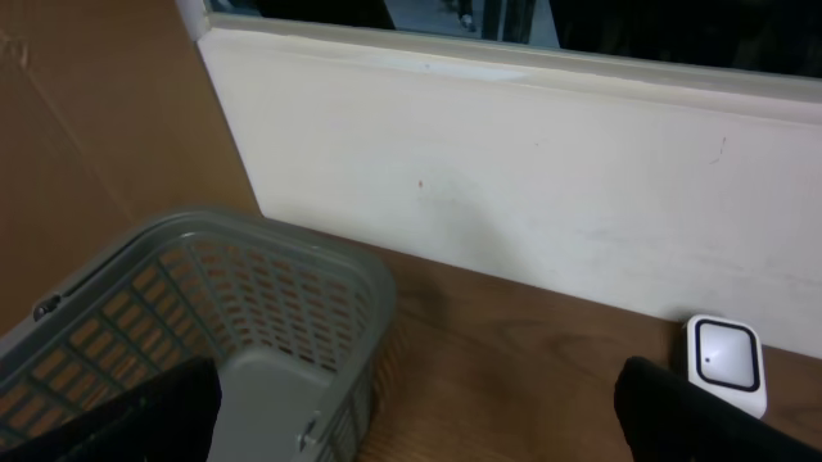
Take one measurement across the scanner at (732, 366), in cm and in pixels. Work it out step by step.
Actual size ≈ 9.4 cm
Endpoints: (686, 368), (763, 365)
Size in the image = √((763 − 686)² + (368 − 365)²) = 77 px
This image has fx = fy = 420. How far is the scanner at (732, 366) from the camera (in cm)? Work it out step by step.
Distance from the camera = focal length × actual size ÷ size in the image = 420 × 9.4 ÷ 77 = 51.3 cm
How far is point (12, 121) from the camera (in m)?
0.430
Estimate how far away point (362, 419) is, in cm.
46.7
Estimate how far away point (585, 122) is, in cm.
49.9
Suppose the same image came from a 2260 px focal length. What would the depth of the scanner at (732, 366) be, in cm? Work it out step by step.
Distance from the camera = focal length × actual size ÷ size in the image = 2260 × 9.4 ÷ 77 = 275.9 cm
